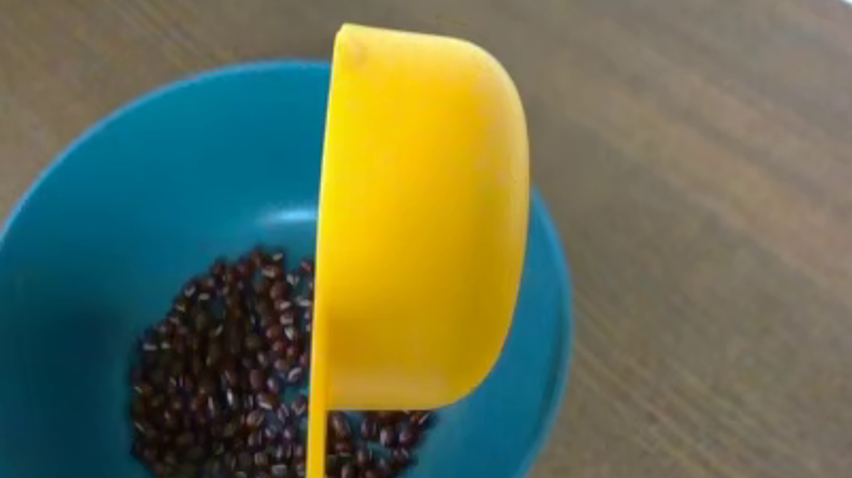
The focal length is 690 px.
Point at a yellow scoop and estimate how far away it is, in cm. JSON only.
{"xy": [421, 245], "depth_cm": 10.4}
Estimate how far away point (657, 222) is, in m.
0.31
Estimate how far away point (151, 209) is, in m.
0.25
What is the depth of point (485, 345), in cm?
10.8
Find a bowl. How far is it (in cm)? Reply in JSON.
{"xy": [185, 185], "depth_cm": 24.8}
